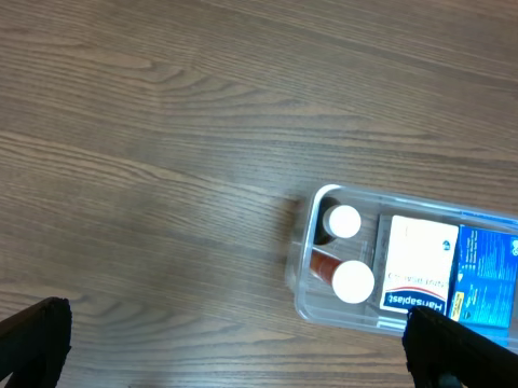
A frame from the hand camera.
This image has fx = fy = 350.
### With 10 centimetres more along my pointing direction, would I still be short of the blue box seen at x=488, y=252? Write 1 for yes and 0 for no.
1

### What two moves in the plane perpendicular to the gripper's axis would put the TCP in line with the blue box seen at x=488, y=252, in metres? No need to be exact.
Shift 0.29 metres right and 0.17 metres down.

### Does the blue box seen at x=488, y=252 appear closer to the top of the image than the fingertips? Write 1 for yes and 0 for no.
1.

